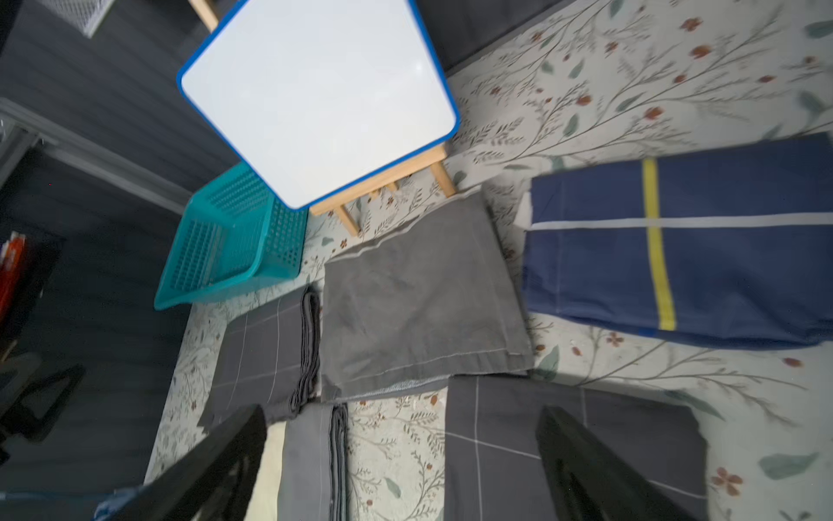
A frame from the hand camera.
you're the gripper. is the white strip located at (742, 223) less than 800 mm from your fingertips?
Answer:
yes
